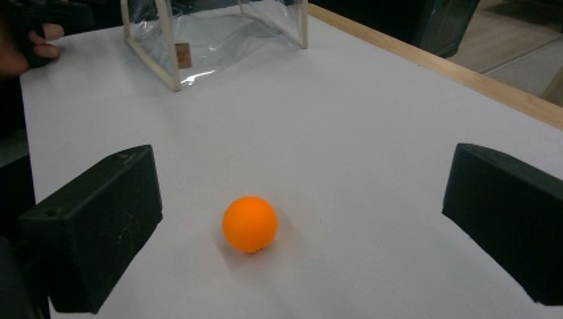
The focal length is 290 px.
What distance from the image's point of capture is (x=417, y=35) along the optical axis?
1.556m

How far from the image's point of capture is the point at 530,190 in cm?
6.5

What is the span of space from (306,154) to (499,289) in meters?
0.185

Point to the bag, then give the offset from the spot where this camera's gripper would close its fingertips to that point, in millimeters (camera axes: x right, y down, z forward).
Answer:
(206, 33), offset (-142, -230, 401)

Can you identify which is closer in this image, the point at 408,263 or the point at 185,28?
the point at 408,263

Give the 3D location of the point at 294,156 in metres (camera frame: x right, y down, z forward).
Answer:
(0.013, -0.003, 0.293)

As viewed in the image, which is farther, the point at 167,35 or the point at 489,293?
the point at 167,35

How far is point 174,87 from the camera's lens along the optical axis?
372mm

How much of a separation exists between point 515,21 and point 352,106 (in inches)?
123.65

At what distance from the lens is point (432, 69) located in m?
0.455

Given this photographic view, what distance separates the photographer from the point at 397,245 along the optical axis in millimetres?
223

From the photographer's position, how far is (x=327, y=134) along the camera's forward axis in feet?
1.044

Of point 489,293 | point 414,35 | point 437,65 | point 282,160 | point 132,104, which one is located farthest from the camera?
point 414,35

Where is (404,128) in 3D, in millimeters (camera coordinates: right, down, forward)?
(140, -35, 328)

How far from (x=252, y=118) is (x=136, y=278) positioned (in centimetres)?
20.0

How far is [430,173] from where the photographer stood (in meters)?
0.278

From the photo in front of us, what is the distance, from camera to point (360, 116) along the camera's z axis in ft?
1.127

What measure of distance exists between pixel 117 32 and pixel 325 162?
1.531 ft
